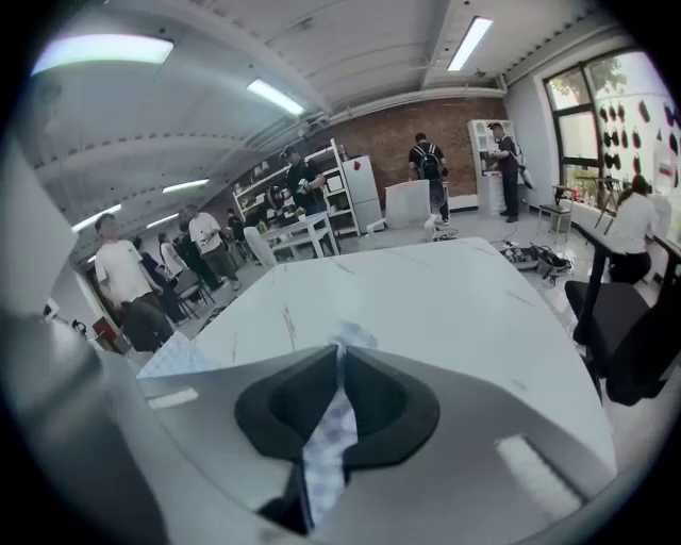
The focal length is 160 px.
camera range to the point at <391, 129> = 2.67 m
camera range to the point at <369, 215> = 3.18 m
camera range to the point at <376, 306> = 0.26 m
camera range to the point at <322, 164> = 3.11 m
camera range to the point at <353, 250> = 2.70 m
camera range to the point at <310, 157> = 2.76 m
camera-to-point at <377, 214> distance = 3.13 m
